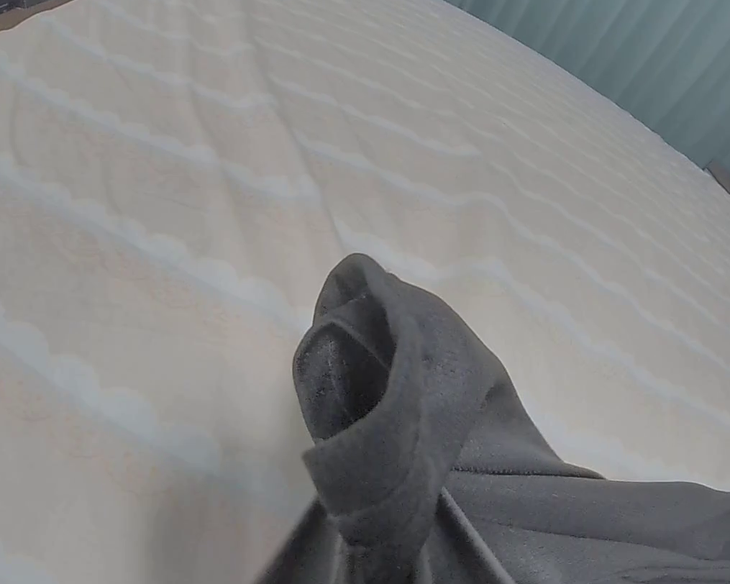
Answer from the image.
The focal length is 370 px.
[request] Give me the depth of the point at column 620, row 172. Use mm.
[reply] 517 millimeters
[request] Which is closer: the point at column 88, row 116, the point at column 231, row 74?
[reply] The point at column 88, row 116
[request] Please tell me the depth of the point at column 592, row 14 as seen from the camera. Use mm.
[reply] 993 millimeters
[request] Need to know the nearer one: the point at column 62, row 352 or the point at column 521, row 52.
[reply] The point at column 62, row 352
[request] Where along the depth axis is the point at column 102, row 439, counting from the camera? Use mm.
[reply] 125 millimeters
